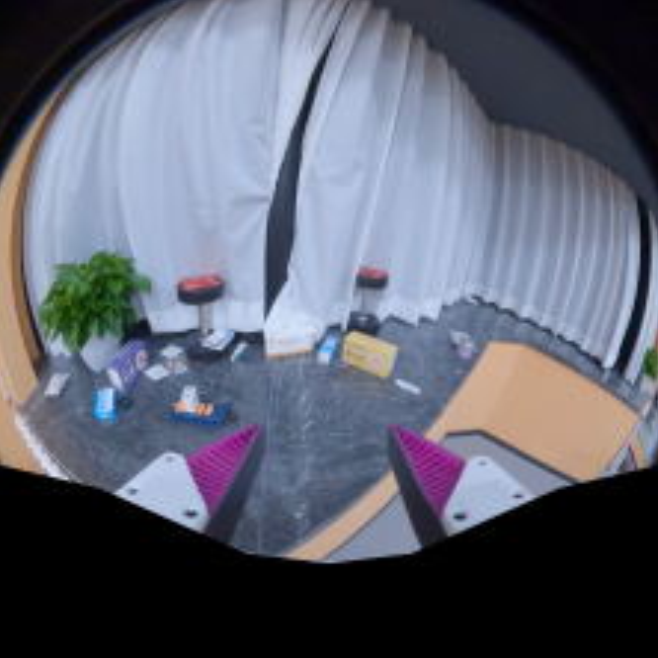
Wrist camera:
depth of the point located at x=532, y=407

1.329 m

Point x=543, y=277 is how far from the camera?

1.390 m

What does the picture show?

A fisheye view past two gripper fingers of a dark marbled floor with small boxes, two stools and a potted plant in front of white curtains.

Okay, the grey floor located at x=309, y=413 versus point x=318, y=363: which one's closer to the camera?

The grey floor located at x=309, y=413

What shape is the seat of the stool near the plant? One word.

Round

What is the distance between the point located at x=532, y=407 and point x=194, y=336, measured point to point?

2.047 m

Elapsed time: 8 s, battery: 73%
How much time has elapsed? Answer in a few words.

8 s

